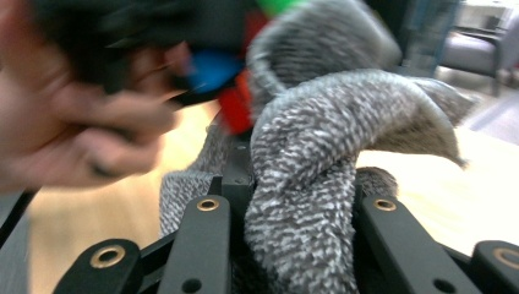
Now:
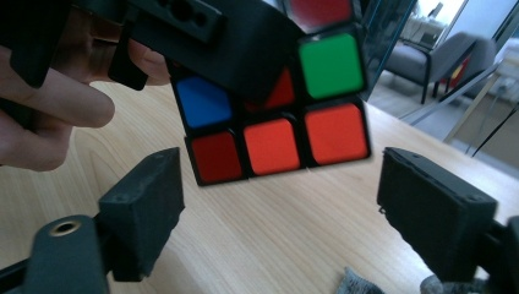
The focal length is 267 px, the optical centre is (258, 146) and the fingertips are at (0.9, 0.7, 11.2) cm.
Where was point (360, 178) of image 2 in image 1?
[419, 196]
